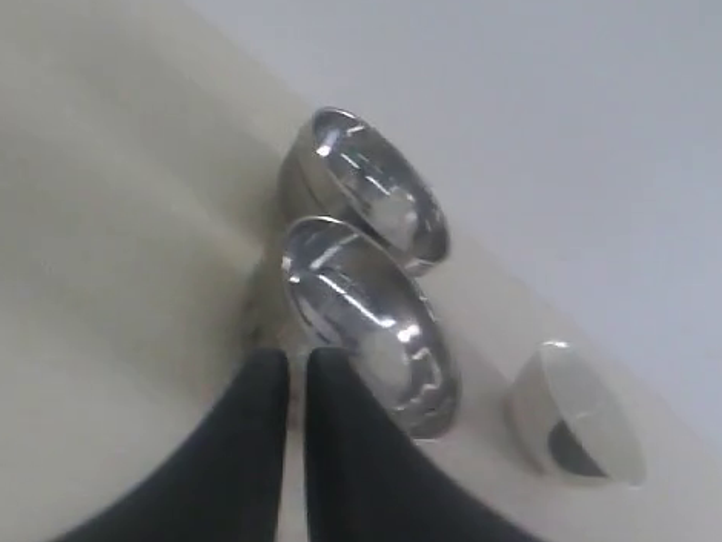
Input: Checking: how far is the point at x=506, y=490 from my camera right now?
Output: 21.0 in.
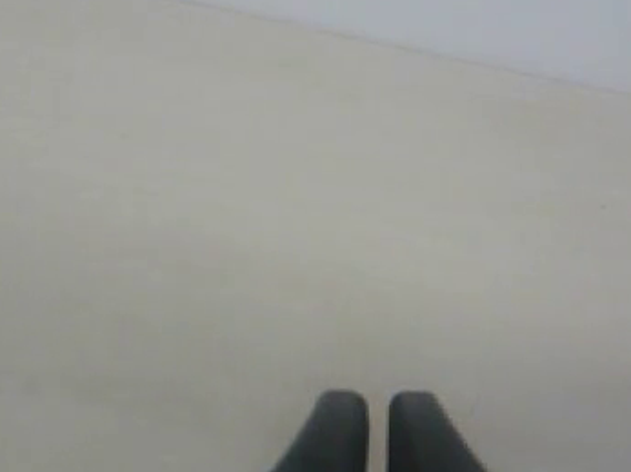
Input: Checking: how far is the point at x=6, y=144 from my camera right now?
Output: 19.6 in.
